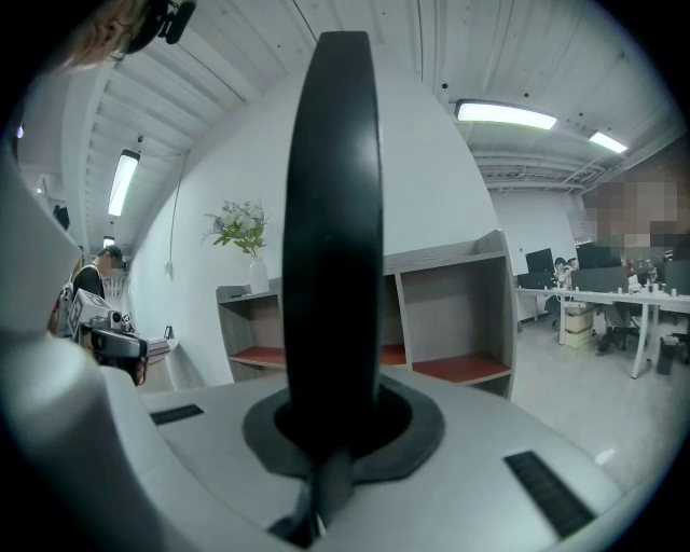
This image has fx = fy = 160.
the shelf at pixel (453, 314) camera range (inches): 16.0
